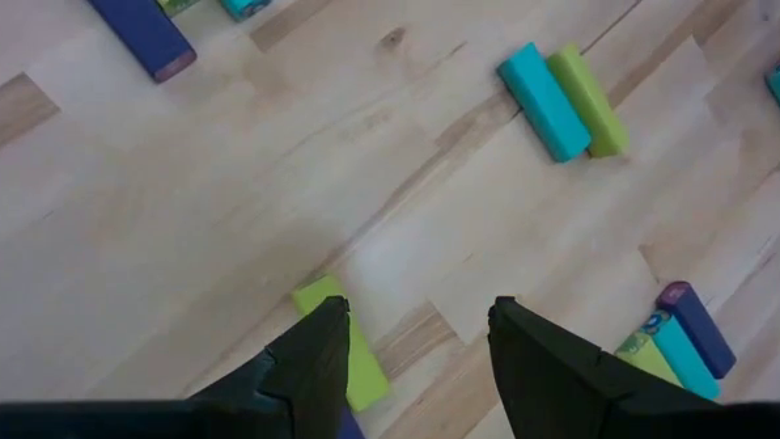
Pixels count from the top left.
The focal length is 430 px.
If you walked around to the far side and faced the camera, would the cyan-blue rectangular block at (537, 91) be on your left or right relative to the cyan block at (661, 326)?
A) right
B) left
A
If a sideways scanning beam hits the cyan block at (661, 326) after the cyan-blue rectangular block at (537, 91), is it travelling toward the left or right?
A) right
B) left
A
